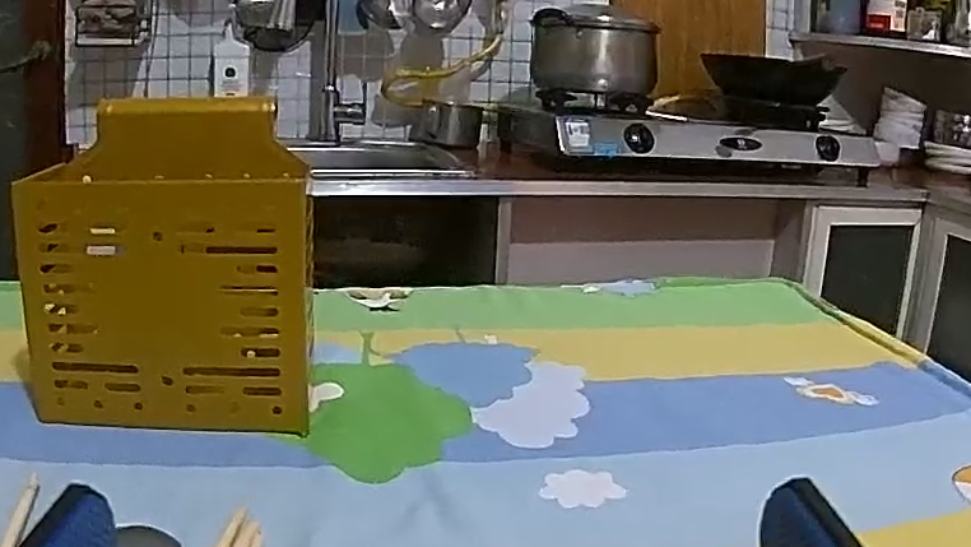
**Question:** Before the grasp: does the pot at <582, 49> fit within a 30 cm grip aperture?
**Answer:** Yes.

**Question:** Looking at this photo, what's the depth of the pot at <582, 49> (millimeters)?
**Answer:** 1360 mm or so.

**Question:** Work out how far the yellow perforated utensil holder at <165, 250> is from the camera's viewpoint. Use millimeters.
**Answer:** 367 mm, roughly.

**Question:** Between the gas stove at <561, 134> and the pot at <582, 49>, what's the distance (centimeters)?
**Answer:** I'd say 21.1 cm.

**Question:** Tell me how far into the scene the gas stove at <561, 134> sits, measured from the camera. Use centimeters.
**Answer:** Maybe 125.5 cm.

